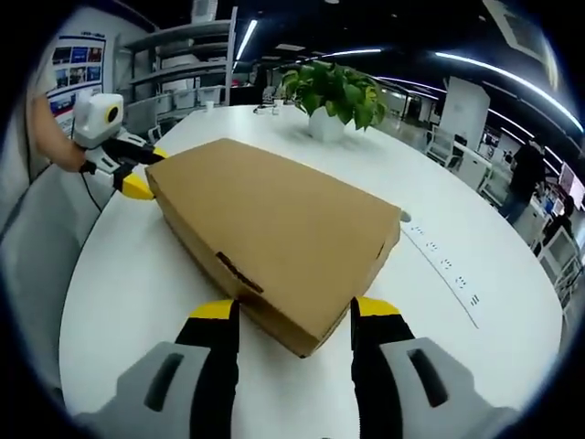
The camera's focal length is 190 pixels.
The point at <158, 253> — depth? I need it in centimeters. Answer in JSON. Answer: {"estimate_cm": 21.3}
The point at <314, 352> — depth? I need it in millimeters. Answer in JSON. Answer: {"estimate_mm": 145}
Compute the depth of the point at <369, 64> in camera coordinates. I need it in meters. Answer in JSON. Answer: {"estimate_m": 4.488}
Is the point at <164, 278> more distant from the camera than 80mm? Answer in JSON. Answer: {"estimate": true}
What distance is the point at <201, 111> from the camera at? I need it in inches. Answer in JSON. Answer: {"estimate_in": 49.9}
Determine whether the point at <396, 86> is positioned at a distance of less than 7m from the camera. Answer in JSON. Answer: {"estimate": true}
